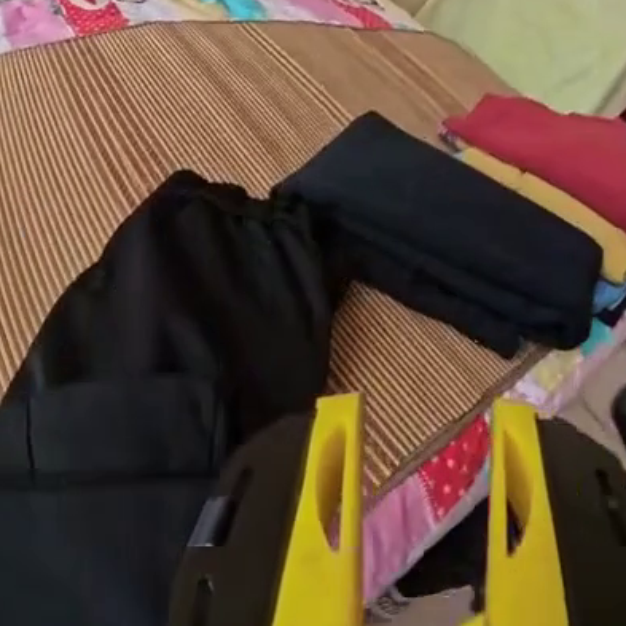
Operator: Does pixel (461, 5) appear deeper in the image than pixel (394, 461)? Return a boolean.
Robot: true
Operator: How far from the camera would you say pixel (279, 129) is? No need to be exact.
Robot: 0.62m
Operator: Find the distance between pixel (529, 174) and the camera. No need to be exact.
Robot: 0.58m
Operator: Depth order question: does pixel (596, 74) come after pixel (583, 284) going away from the camera? Return a boolean.
Robot: true
